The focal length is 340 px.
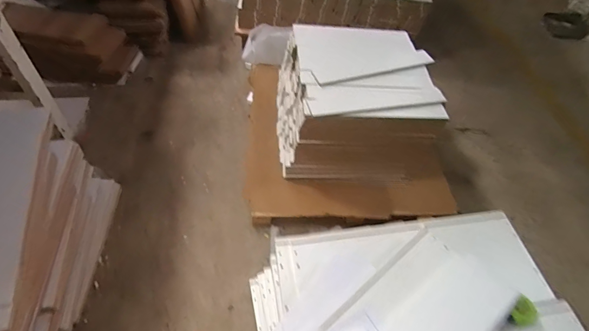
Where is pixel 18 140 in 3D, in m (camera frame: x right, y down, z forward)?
(-0.896, -0.080, 1.109)

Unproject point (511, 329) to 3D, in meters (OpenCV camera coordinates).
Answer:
(0.462, 0.348, 0.727)

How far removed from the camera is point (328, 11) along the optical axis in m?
2.168

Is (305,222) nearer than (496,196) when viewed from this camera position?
Yes

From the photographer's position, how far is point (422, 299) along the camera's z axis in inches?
27.85

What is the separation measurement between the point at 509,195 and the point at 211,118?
5.860 ft

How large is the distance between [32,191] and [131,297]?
548 millimetres

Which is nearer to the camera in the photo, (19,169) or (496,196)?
(19,169)

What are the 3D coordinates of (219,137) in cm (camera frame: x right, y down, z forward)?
(-42.2, -16.0, 192.5)

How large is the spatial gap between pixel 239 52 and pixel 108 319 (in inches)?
70.36

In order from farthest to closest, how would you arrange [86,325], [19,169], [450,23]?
[450,23], [86,325], [19,169]

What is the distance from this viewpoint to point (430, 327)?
66.3cm

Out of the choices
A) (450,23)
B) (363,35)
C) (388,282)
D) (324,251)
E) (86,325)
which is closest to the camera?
(388,282)

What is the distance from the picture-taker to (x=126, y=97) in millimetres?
2122

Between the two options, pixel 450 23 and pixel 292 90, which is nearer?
pixel 292 90

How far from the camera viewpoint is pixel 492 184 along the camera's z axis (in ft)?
6.703

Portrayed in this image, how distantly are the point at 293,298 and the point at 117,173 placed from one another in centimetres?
132.8

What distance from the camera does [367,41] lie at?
1610 mm

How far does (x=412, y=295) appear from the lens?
28.16 inches

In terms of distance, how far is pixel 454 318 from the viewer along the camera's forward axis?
0.678m

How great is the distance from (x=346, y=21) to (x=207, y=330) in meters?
1.929

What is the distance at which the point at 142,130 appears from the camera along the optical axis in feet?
6.590

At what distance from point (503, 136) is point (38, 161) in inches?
89.96
